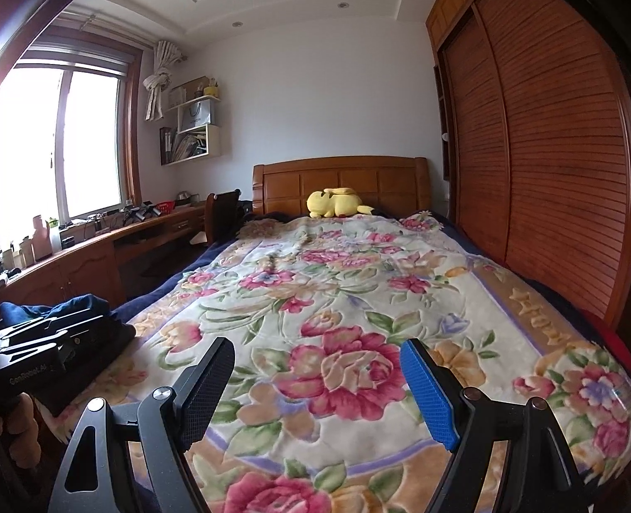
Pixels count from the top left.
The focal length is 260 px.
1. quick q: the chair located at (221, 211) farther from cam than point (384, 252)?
Yes.
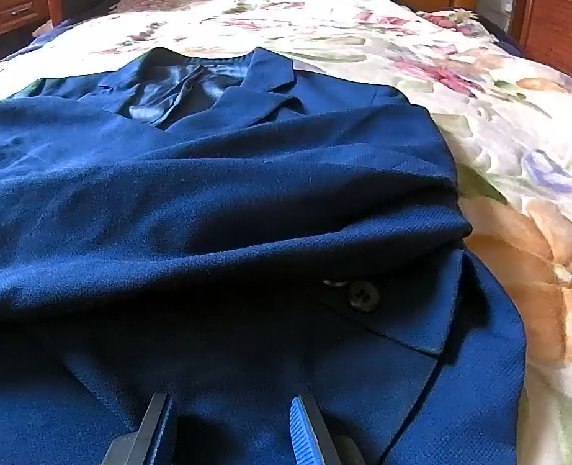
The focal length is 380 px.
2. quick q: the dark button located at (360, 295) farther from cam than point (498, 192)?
No.
